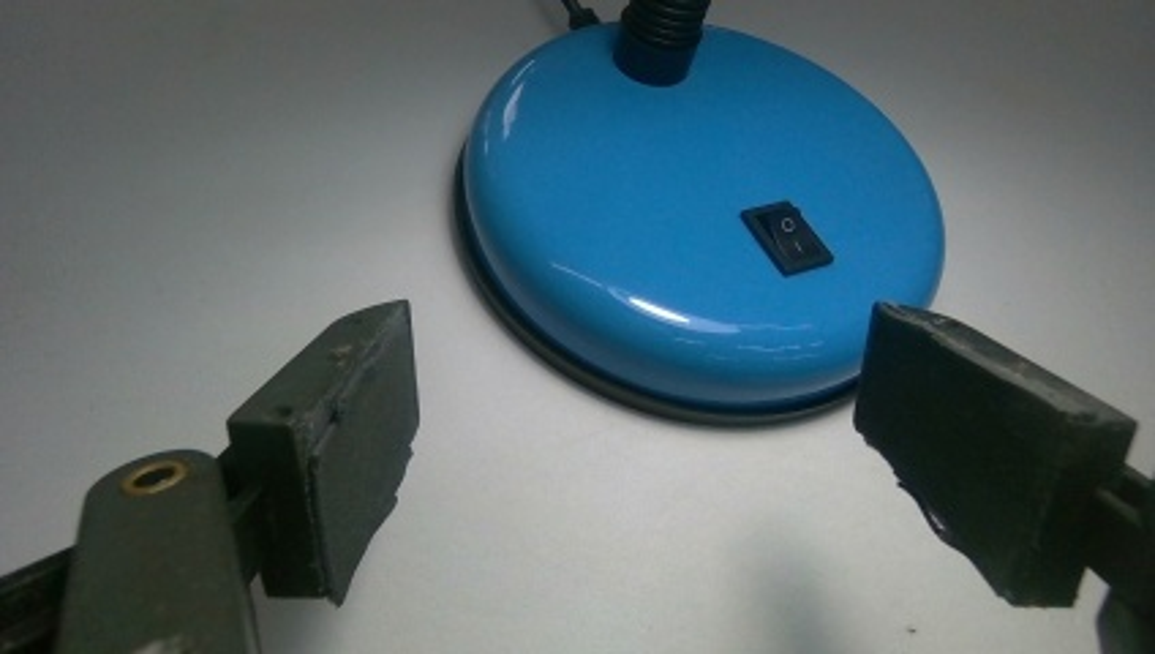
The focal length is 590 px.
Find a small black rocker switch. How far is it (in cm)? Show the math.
Position in the image: (788, 235)
Edges: (764, 207), (809, 268)
Size in pixels = sqrt((809 - 764)**2 + (268 - 207)**2) = 76 px
Physical size ~ 2.0 cm
Distance from the camera = focal length * physical size / size in pixels = 590 * 2.0 / 76 = 15.5 cm
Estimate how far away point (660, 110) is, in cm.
16.9
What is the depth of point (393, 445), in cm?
8.4
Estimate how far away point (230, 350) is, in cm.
13.9
